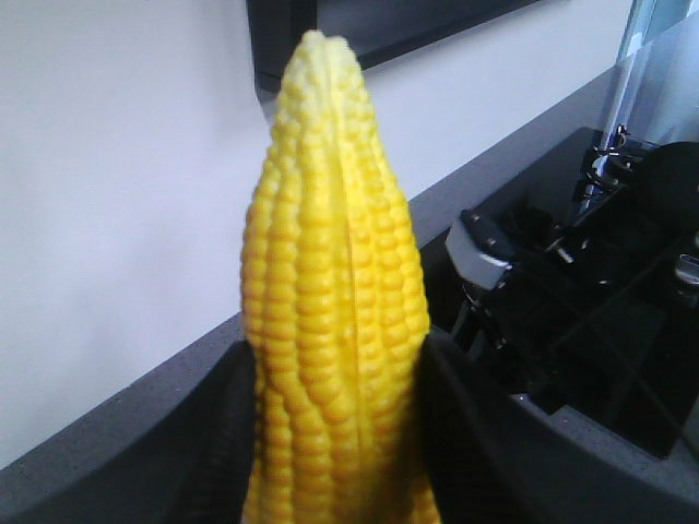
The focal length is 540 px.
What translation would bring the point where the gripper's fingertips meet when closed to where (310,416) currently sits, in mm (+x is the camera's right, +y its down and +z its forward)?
(-5, 5, -14)

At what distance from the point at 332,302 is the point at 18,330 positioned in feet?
1.505

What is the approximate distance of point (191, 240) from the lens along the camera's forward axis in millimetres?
569

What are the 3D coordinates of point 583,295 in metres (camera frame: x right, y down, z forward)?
(0.172, 0.039, 0.376)

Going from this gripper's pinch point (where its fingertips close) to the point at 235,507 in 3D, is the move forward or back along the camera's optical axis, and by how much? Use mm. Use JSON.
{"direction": "back", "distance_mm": 25}

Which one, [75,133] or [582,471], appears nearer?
[582,471]

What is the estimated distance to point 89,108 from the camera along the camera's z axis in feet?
1.456

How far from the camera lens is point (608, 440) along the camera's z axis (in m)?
0.527

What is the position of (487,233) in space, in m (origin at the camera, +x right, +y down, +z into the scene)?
(0.107, -0.004, 0.380)

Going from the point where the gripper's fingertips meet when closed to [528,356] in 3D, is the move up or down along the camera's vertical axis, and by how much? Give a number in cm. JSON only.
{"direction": "down", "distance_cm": 5.3}

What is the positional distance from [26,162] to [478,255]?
353 mm

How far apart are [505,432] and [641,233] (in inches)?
13.10

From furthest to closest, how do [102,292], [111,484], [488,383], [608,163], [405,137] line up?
[608,163] → [405,137] → [102,292] → [488,383] → [111,484]

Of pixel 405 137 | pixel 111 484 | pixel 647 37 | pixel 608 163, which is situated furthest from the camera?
pixel 647 37

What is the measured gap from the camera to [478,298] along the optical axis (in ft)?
1.329

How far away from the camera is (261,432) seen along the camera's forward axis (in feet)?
0.368

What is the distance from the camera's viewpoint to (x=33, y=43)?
0.400 metres

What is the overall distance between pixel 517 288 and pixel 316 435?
0.308 metres

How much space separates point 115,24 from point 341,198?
1.356 feet

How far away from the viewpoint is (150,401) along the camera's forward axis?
0.565 m

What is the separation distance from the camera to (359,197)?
0.105 metres

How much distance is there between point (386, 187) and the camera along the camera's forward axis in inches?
4.30

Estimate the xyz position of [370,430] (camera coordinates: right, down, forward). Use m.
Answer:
(0.007, 0.038, 0.107)

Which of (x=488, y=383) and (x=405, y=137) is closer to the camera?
(x=488, y=383)

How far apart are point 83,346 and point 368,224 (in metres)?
0.496

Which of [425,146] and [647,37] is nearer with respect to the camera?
[425,146]

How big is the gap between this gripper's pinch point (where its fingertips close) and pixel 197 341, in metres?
0.540
